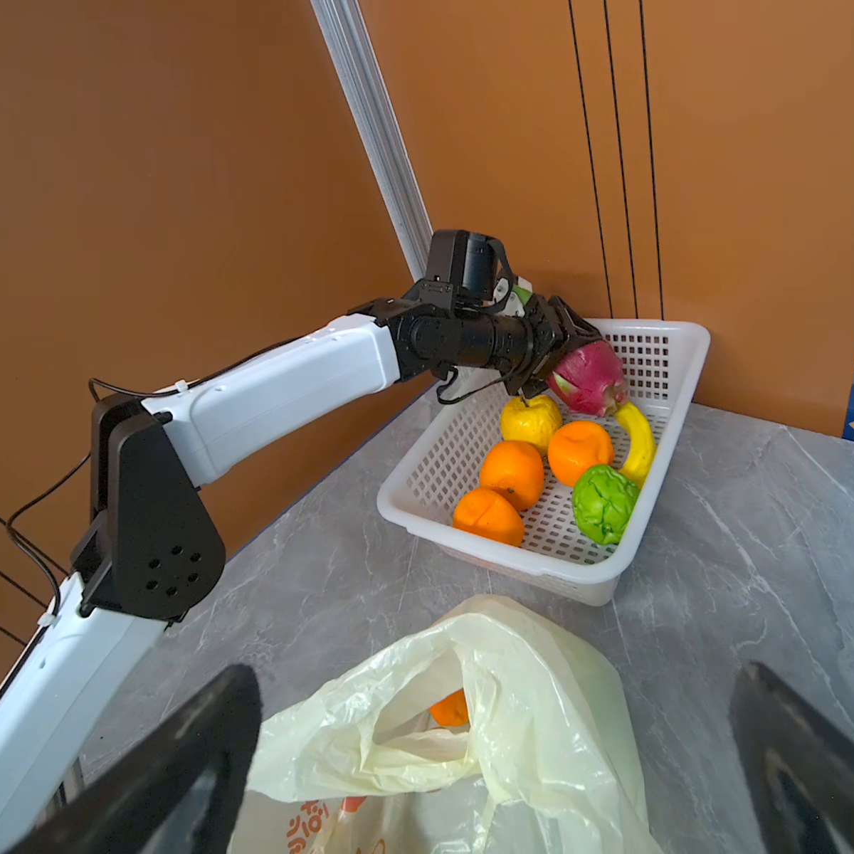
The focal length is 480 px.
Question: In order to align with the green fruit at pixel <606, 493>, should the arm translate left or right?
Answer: Right, no doubt.

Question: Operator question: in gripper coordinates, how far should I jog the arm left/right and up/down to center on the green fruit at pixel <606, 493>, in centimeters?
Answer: You'd move 10.4cm to the right and 17.9cm down.

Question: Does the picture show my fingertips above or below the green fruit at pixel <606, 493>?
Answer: In the picture, the fingertips are below the green fruit at pixel <606, 493>.

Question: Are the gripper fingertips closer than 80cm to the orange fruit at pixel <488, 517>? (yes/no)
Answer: yes

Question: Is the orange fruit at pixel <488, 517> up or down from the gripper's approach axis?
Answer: Move down.

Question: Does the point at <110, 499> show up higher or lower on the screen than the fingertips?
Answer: The point at <110, 499> is higher in the image.

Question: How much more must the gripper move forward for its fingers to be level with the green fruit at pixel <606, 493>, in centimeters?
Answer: The green fruit at pixel <606, 493>: 31.9cm.

